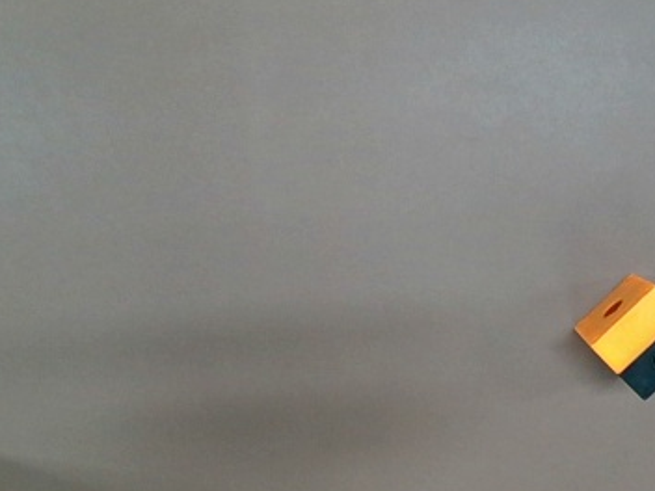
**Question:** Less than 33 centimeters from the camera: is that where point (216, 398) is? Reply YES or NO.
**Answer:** NO

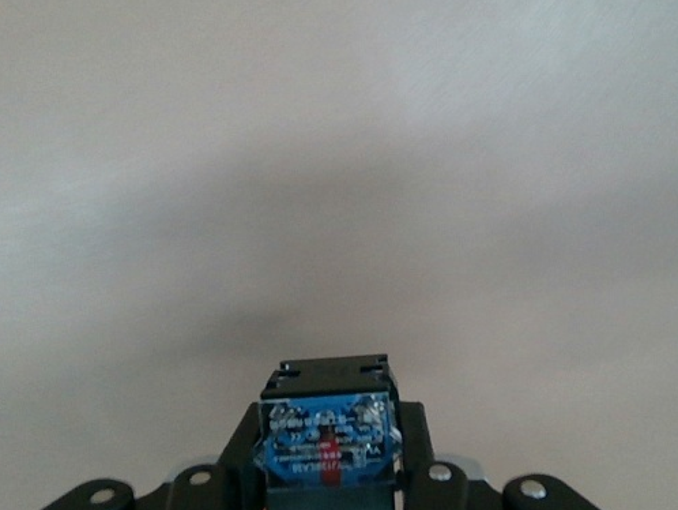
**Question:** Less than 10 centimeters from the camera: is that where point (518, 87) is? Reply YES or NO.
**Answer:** NO

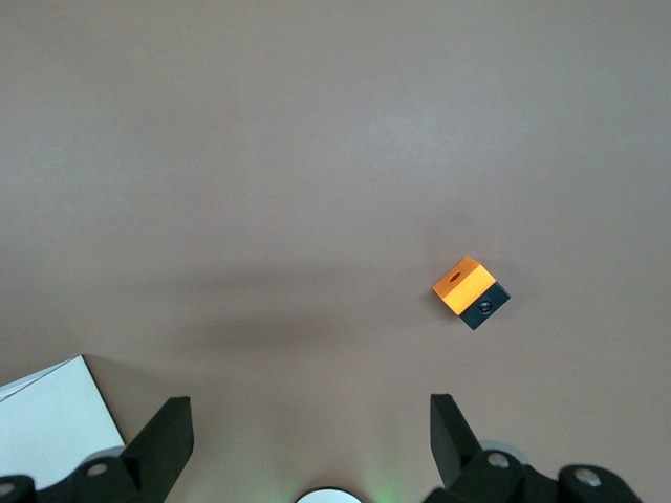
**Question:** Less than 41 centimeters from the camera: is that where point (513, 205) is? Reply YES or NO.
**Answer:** NO

